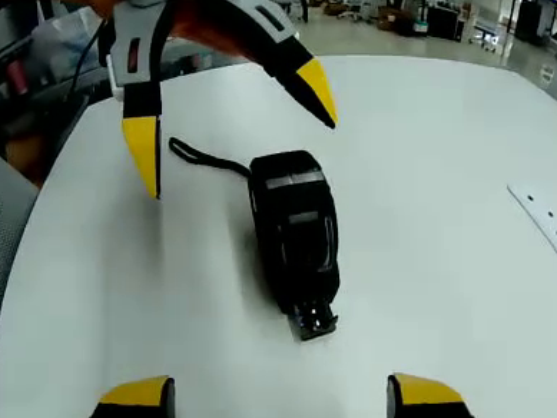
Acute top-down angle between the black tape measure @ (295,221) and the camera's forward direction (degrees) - 29°
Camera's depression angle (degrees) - 46°
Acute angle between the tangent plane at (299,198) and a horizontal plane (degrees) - 27°
